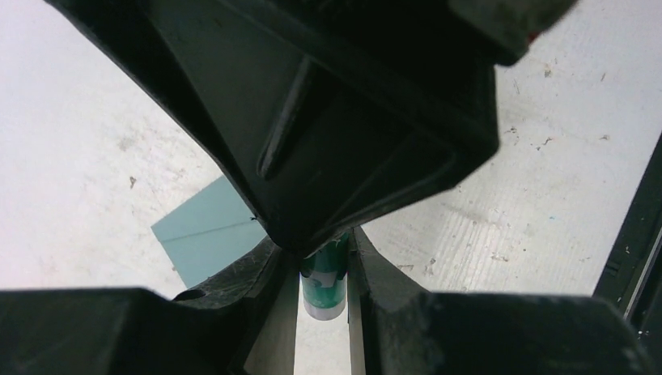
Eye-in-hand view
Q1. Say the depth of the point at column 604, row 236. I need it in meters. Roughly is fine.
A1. Looks like 0.28 m.

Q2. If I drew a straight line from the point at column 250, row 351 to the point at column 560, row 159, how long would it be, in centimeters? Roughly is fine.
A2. About 31 cm apart.

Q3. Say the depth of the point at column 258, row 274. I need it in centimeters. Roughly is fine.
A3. About 9 cm.

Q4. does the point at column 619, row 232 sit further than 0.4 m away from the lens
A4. no

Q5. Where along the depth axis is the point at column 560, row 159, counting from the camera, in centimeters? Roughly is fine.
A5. Roughly 29 cm from the viewpoint.

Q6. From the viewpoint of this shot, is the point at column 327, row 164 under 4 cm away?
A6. no

